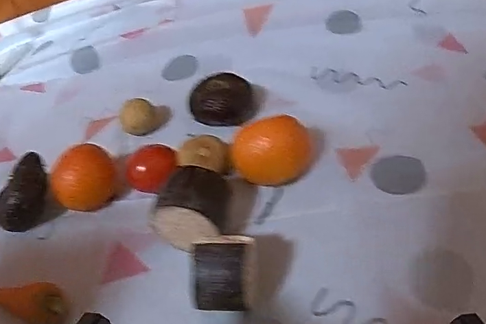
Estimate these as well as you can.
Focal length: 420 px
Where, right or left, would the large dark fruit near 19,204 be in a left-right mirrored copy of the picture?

right

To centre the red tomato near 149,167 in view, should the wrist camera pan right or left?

left

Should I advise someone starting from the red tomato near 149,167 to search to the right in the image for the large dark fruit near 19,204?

no

